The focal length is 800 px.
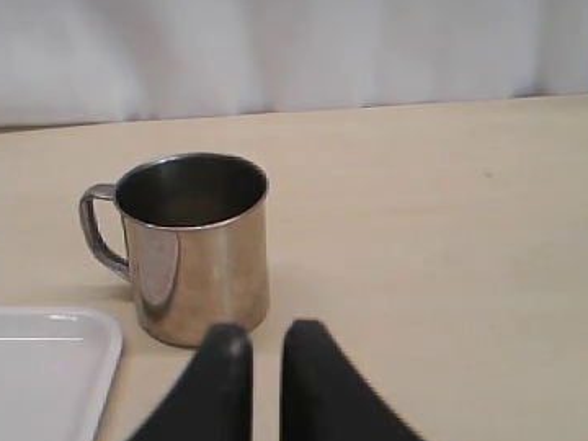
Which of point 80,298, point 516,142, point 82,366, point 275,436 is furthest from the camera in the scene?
point 516,142

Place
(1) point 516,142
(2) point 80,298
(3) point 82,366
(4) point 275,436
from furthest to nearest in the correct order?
(1) point 516,142, (2) point 80,298, (3) point 82,366, (4) point 275,436

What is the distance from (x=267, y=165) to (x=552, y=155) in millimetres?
216

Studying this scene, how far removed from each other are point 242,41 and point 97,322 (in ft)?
1.025

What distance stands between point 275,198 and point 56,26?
0.776ft

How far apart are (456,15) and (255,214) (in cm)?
34.2

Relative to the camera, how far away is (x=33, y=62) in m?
0.652

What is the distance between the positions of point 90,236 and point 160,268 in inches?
2.72

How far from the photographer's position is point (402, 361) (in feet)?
1.383

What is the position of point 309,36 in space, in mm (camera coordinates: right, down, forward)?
(13, -152, 665)

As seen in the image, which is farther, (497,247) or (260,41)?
(260,41)

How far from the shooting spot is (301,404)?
9.4 centimetres

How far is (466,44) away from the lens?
2.259 feet

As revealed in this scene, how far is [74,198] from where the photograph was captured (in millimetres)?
580

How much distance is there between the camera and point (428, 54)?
0.689 metres

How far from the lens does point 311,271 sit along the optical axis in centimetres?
49.4

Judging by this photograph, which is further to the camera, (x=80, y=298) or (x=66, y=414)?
(x=80, y=298)

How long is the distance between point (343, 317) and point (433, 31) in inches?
12.56

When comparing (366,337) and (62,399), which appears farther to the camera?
(366,337)

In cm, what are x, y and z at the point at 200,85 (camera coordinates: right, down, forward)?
(-8.1, -11.6, 68.4)

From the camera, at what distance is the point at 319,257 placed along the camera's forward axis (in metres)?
0.508

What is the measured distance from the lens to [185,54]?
0.665 metres

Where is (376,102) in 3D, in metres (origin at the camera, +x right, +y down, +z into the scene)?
(0.072, -0.104, 0.708)
